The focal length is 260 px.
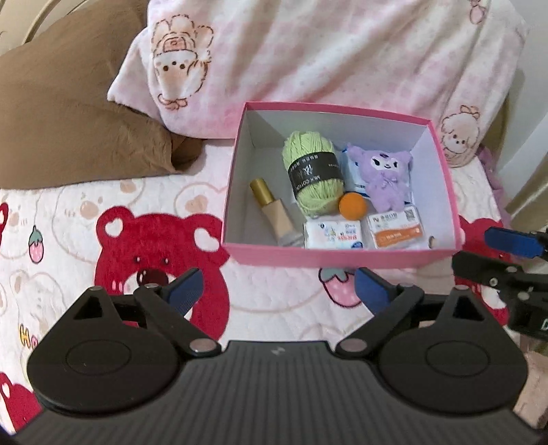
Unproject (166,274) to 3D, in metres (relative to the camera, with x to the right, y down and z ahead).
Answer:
(-0.153, 0.076, 0.340)

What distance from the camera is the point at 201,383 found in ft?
0.156

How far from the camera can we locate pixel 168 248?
357 mm

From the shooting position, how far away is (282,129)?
0.370 meters

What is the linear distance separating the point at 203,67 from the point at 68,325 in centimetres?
32.8

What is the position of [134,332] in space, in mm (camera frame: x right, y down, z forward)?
(-41, 33, 62)

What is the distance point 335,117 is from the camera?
1.094ft

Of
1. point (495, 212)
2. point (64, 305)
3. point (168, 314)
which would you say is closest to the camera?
point (168, 314)

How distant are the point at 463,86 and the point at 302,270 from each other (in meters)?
0.388

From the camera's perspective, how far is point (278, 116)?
345 millimetres

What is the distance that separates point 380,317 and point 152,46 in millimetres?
378

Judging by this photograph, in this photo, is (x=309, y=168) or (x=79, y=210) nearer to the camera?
(x=309, y=168)

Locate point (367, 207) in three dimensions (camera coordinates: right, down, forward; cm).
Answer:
(12.7, -2.0, 33.5)

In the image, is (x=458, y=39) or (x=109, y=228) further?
(x=109, y=228)

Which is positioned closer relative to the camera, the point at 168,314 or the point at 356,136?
the point at 168,314

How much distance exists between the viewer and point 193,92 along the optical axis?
307 millimetres

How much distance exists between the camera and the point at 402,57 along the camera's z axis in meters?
0.270

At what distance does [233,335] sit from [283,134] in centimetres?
30.2

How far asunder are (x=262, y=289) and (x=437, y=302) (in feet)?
0.905

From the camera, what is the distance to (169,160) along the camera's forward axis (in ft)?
1.160

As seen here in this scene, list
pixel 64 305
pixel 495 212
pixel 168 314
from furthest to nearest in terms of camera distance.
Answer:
pixel 495 212, pixel 64 305, pixel 168 314

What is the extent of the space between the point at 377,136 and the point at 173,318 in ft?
1.242

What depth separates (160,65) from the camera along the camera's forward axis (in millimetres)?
273
